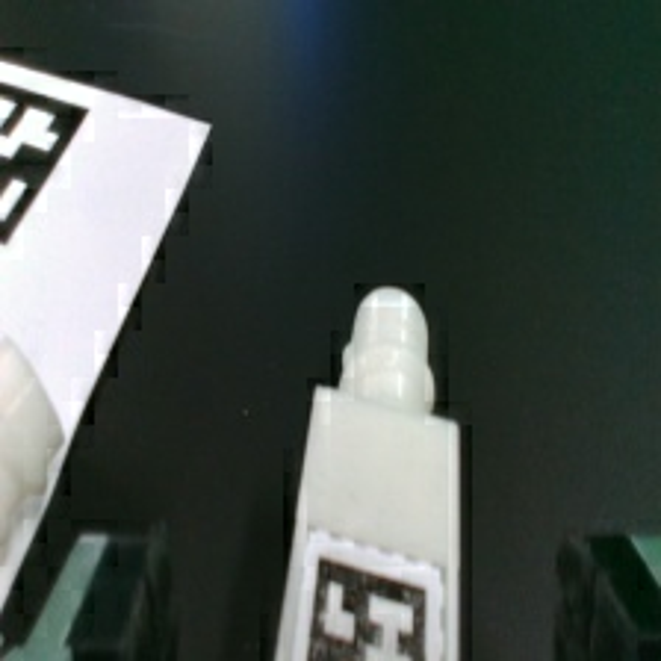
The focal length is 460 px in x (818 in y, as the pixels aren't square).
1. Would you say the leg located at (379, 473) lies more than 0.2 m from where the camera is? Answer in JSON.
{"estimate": false}
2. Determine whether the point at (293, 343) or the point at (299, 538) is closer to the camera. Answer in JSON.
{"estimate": "point at (299, 538)"}
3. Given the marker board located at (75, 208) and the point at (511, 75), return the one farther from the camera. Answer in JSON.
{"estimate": "point at (511, 75)"}
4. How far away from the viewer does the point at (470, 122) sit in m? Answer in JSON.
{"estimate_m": 0.191}
